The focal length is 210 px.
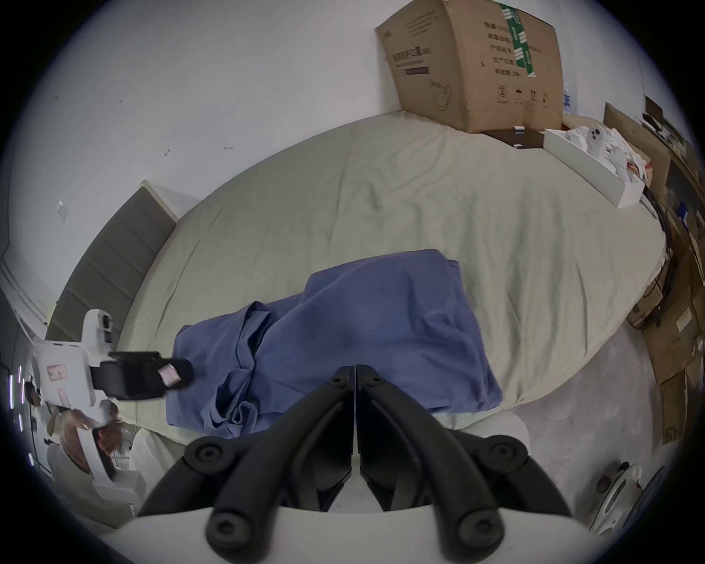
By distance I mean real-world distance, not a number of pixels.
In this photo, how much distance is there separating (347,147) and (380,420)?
70.9 cm

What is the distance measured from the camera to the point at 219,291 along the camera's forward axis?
1.140ft

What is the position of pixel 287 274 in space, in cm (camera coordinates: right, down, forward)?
(-9.9, -1.2, 30.9)

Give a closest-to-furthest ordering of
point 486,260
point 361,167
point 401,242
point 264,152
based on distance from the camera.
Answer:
point 486,260 < point 401,242 < point 361,167 < point 264,152

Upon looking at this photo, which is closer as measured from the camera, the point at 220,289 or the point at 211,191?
the point at 220,289

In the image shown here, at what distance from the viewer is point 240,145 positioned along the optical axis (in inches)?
32.94

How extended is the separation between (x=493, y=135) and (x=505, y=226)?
1.463 ft

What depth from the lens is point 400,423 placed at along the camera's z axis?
6.1 centimetres

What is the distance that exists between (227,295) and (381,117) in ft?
3.211

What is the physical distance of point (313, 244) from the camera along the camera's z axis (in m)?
0.330

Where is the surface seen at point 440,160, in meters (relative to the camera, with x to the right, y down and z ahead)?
(0.194, -0.267, 0.381)

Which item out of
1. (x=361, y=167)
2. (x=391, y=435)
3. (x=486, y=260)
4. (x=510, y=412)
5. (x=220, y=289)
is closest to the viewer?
(x=391, y=435)

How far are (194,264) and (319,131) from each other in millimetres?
874

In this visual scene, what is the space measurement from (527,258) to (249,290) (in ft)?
1.342

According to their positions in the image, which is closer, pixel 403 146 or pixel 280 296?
pixel 280 296

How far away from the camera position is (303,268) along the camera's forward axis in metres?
0.304

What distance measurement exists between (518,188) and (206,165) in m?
1.345

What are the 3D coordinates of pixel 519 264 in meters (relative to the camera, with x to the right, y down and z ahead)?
(0.205, -0.022, 0.202)

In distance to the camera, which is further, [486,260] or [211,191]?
[211,191]

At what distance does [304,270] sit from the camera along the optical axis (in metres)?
0.301

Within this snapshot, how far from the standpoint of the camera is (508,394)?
138 mm

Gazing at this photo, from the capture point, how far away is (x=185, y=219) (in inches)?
35.42

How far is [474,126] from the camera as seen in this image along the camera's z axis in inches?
17.55
